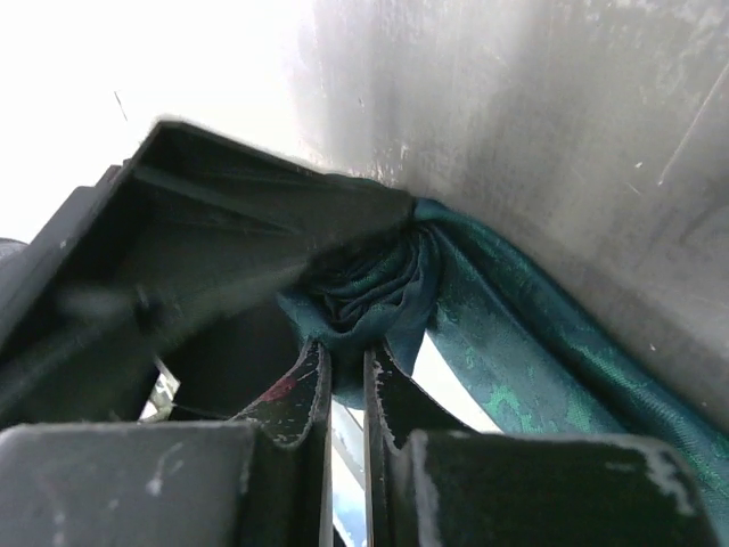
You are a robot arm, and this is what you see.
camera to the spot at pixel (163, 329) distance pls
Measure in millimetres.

114 mm

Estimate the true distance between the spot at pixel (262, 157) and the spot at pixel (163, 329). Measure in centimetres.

5.9 cm

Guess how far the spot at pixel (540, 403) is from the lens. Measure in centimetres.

12.6 cm

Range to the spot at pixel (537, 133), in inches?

3.8 in

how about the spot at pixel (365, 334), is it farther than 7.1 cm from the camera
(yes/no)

yes

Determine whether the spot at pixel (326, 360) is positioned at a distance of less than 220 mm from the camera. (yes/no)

yes

